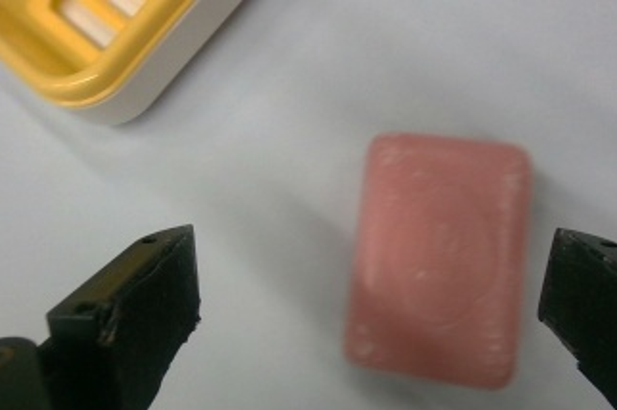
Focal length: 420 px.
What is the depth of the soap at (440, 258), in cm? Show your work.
Physical size ≈ 7.5 cm
Edge pixels: (427, 378), (454, 138)
Size in pixels = √((454 − 427)² + (378 − 138)²) = 242 px
Depth = focal length × physical size / size in pixels = 420 × 7.5 / 242 = 13.0 cm
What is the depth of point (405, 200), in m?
0.131
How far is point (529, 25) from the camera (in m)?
0.165
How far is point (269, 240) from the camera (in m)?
0.164
